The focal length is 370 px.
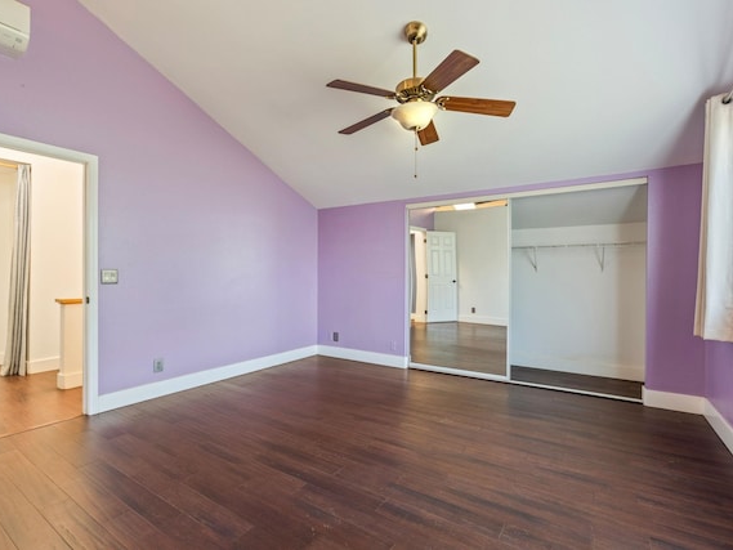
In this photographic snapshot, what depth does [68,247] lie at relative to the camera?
183 inches

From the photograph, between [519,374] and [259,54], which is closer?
[259,54]

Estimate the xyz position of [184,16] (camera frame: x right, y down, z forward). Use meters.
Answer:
(-1.43, -2.04, 2.87)

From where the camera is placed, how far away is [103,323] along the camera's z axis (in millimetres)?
3175

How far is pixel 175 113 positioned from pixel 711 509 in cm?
502

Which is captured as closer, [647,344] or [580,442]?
[580,442]

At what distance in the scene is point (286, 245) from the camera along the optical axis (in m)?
4.99

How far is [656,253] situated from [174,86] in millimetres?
4897

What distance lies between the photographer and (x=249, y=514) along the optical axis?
1.85 meters

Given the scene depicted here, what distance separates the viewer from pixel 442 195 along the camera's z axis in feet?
14.5

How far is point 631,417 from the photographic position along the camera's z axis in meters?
3.12

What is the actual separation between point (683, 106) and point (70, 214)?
6458mm

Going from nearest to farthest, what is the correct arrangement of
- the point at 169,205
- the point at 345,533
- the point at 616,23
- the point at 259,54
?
the point at 345,533 → the point at 616,23 → the point at 259,54 → the point at 169,205

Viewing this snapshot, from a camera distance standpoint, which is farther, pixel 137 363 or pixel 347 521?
pixel 137 363

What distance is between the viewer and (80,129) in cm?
302

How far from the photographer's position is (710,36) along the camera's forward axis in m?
2.29

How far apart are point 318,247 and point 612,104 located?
3.86m

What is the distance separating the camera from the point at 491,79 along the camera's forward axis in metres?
2.79

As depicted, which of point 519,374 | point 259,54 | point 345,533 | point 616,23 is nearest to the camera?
point 345,533

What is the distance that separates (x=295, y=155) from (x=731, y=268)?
4004 mm

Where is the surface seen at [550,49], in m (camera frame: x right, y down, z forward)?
(1.27, -1.55, 2.52)

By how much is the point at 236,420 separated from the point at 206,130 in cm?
301

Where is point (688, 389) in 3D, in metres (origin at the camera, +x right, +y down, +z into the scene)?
(2.85, 1.02, 3.25)
